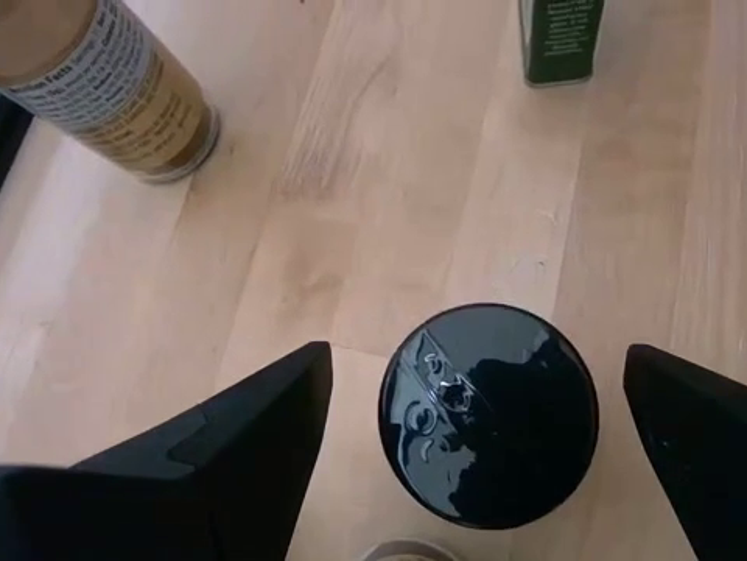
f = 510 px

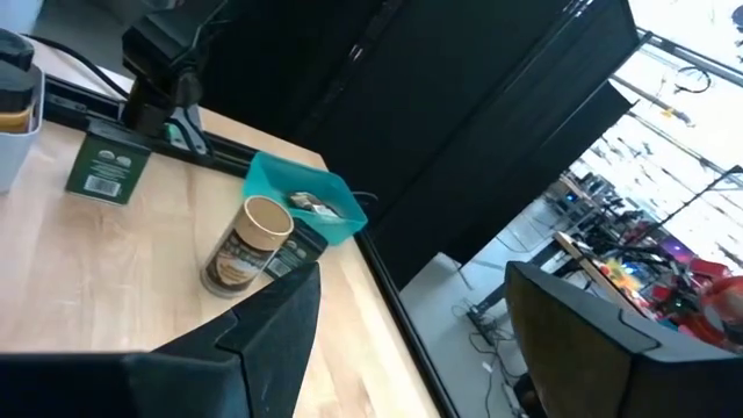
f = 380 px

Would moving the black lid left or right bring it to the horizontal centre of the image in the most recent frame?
right
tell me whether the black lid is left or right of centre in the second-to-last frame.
right
